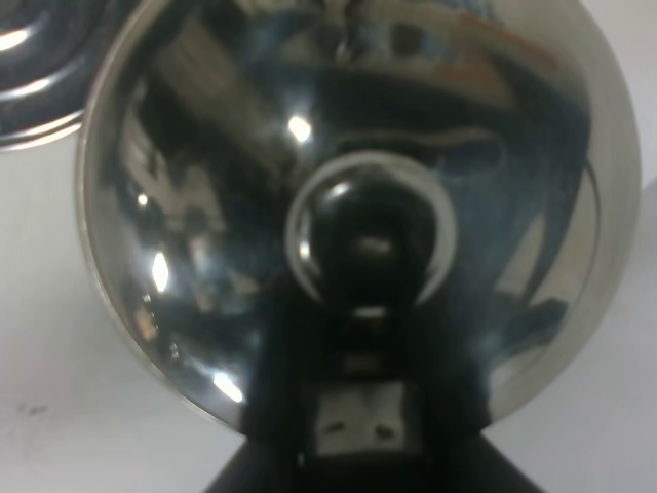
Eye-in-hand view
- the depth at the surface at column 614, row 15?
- 0.244 m.
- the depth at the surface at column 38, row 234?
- 0.204 m.
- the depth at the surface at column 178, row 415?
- 0.303 m.
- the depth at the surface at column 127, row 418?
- 0.101 m.
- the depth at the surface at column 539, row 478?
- 0.347 m.
